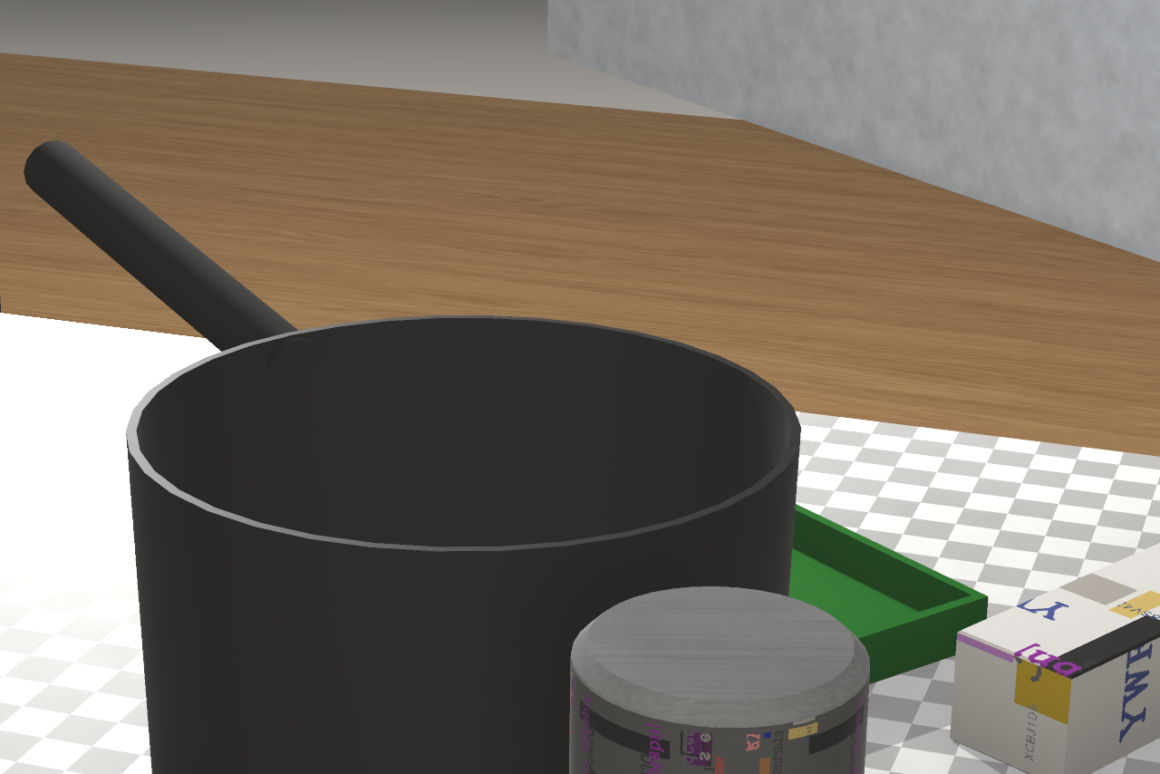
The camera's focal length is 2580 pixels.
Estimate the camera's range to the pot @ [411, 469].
874 mm.
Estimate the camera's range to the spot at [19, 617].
904 mm.
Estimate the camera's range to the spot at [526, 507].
879 mm.
